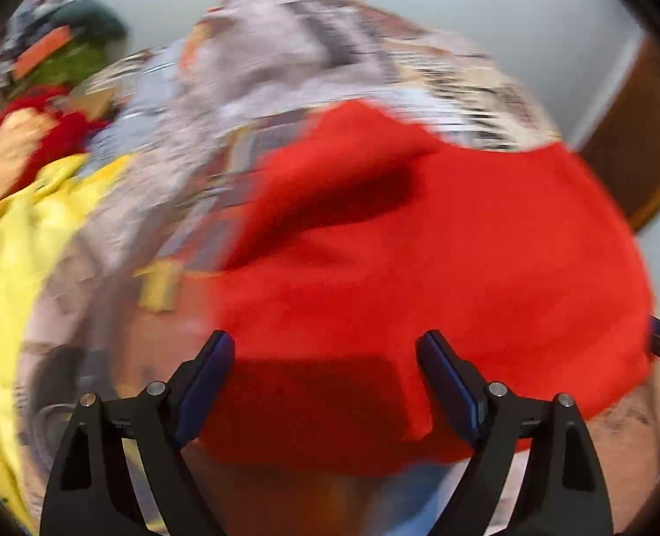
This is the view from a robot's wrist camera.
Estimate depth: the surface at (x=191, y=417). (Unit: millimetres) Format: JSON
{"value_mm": 65}
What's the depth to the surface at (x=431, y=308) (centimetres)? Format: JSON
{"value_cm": 12.8}
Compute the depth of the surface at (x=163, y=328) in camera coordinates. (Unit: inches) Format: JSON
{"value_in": 5.1}
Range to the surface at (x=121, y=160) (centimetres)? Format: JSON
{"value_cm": 19.4}
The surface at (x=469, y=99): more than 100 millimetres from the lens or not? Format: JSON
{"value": true}
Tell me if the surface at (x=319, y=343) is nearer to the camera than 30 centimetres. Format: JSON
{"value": true}
